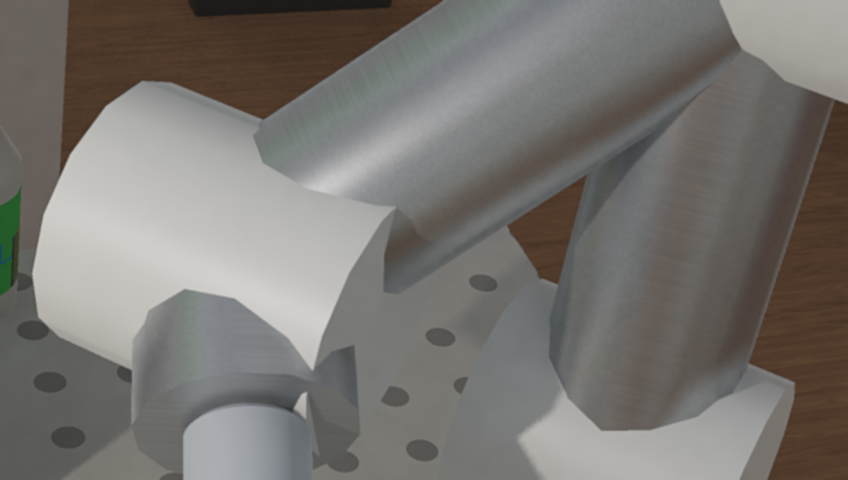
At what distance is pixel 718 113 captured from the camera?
0.701 metres

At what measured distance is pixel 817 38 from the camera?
66.4cm

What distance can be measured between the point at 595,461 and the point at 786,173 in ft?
0.452

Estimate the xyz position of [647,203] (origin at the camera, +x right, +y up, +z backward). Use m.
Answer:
(0.082, 0.013, -0.727)

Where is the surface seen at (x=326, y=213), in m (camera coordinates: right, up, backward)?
(-0.034, 0.009, -0.686)

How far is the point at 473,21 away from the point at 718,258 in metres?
0.130

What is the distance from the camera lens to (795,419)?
2.360 m

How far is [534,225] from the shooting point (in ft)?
8.582

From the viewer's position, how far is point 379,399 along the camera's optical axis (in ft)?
2.493

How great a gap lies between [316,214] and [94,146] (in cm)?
8.7

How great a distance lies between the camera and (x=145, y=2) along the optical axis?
2.948 metres

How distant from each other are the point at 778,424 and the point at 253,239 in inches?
9.94

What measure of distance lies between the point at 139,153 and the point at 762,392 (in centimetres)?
26.3

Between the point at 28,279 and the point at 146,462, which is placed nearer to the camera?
the point at 146,462

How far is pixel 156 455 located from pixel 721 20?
0.825 feet

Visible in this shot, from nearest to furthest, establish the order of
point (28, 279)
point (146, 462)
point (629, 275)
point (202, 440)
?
point (202, 440) < point (629, 275) < point (146, 462) < point (28, 279)

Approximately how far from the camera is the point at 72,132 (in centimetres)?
263.3

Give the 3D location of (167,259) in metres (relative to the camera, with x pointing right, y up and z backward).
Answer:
(-0.089, -0.007, -0.690)

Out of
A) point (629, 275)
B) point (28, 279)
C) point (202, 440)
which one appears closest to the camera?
point (202, 440)

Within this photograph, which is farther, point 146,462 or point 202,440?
point 146,462

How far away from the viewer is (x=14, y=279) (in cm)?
99.4

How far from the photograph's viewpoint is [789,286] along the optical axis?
2588 mm
